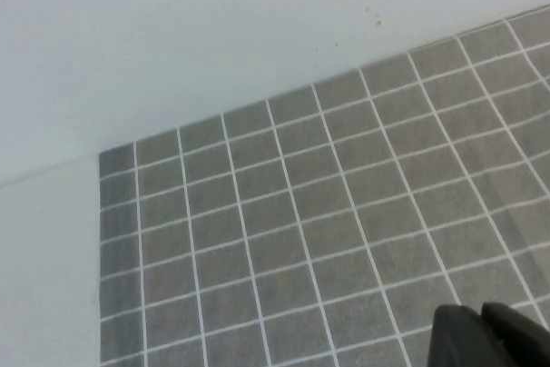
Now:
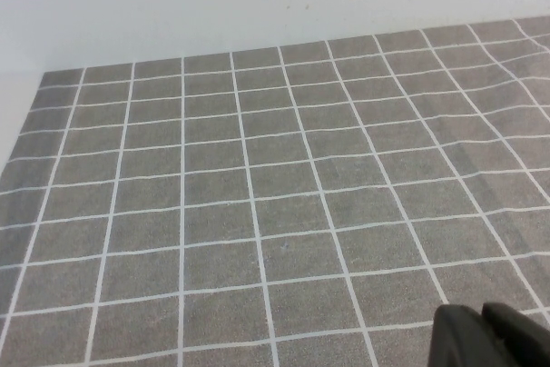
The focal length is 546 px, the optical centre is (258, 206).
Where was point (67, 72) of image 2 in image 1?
[121, 148]
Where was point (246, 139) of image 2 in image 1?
[301, 226]
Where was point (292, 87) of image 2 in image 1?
[334, 146]
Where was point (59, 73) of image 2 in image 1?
[114, 150]
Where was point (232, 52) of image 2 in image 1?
[268, 99]
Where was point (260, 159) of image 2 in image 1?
[317, 253]
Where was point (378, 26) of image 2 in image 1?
[412, 41]
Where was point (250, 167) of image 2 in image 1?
[310, 265]
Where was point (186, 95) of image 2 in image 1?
[235, 170]
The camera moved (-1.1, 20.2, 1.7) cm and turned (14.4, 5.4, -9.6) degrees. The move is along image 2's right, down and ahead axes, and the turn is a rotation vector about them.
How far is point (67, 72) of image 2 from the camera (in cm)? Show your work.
Match in image 1: (121, 148)
Lens distortion: small
With the camera's turn undone = (121, 148) rotated by (-14.4, -5.4, 9.6) degrees = (65, 259)
Parallax in y = 259 - 72 = 187 px
Pixels from centre = 259 - 206 = 53 px
Depth = (focal length * move down - pixels from centre * move ahead) / parallax = (546 * 20.2 - 53 * 1.7) / 187 = (11029.2 - 90.1) / 187 = 10939.1 / 187 = 58.5 cm
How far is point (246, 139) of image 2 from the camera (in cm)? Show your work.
Match in image 1: (301, 226)
Lens distortion: small
With the camera's turn undone = (301, 226) rotated by (-14.4, -5.4, 9.6) degrees = (234, 370)
Parallax in y = 370 - 139 = 231 px
Pixels from centre = 370 - 206 = 164 px
Depth = (focal length * move down - pixels from centre * move ahead) / parallax = (546 * 20.2 - 164 * 1.7) / 231 = (11029.2 - 278.8) / 231 = 10750.4 / 231 = 46.5 cm
